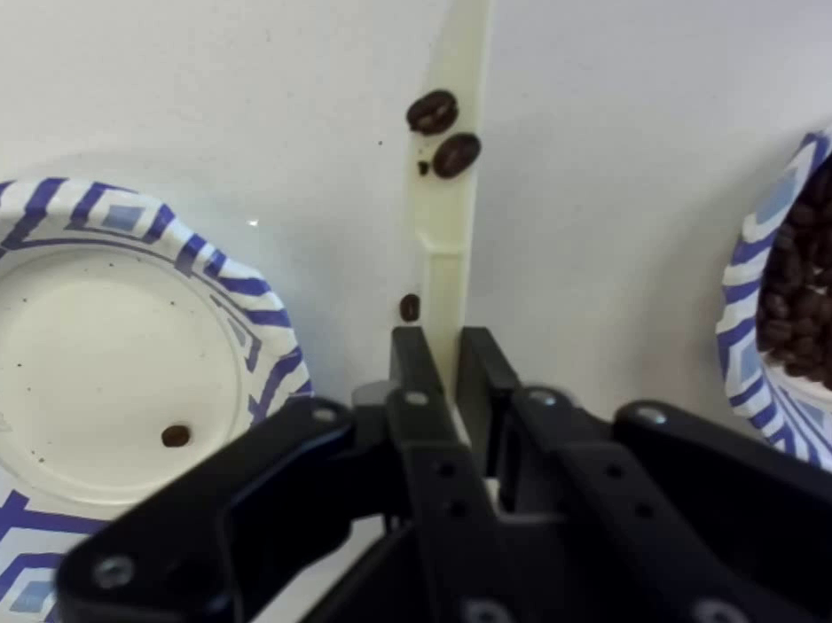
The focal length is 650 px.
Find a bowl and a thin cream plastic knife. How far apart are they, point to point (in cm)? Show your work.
Bowl: at (65, 349), depth: about 23.1 cm
Thin cream plastic knife: at (443, 198), depth: about 14.4 cm
Offset across the image: about 12.4 cm
Depth offset = 23.1 - 14.4 = 8.7 cm
Total distance = sqrt(offset across the image^2 + depth offset^2) = sqrt(12.4^2 + 8.7^2) = 15.1 cm
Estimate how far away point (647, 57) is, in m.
0.209
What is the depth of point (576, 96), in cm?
21.2
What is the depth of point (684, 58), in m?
0.209
